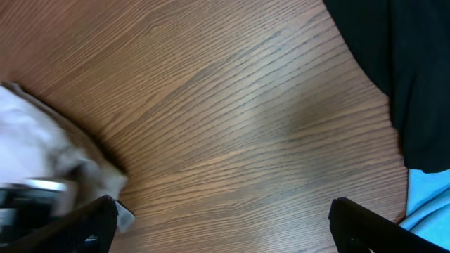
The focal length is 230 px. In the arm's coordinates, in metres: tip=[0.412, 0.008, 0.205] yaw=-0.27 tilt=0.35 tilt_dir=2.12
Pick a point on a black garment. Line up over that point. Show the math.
Black garment: pixel (394, 30)
Spot straight below the gripper: (265, 121)
Gap right in the picture ≈ 0.124 m
Gap up in the picture ≈ 0.103 m
Picture right, in the arm's axes = (cos(yaw), sin(yaw)) = (cos(-0.27), sin(-0.27)) = (0.964, -0.267)
Picture up, in the arm's axes = (-sin(yaw), cos(yaw)) = (0.267, 0.964)
Move = gap right × picture right + gap up × picture up = 0.124 × (0.964, -0.267) + 0.103 × (0.267, 0.964) = (0.147, 0.066) m
New position = tip + move = (0.412, 0.008) + (0.147, 0.066) = (0.559, 0.074) m
Length of the move = √(0.147² + 0.066²) = 0.161 m
Lined up before the move (within 0.02 m)? 0.161 ≥ 0.02, so no
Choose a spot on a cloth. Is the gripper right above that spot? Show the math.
Cloth: pixel (47, 148)
Spot straight below the gripper: (265, 121)
Gap right in the picture ≈ -0.321 m
Gap up in the picture ≈ -0.048 m
Picture right, in the arm's axes = (cos(yaw), sin(yaw)) = (cos(-0.27), sin(-0.27)) = (0.964, -0.267)
Picture up, in the arm's axes = (-sin(yaw), cos(yaw)) = (0.267, 0.964)
Move = gap right × picture right + gap up × picture up = -0.321 × (0.964, -0.267) + (-0.048) × (0.267, 0.964) = (-0.322, 0.039) m
New position = tip + move = (0.412, 0.008) + (-0.322, 0.039) = (0.090, 0.047) m
Length of the move = √((-0.322)² + 0.039²) = 0.324 m
Lined up (within 0.02 m)? 0.324 ≥ 0.02, so no
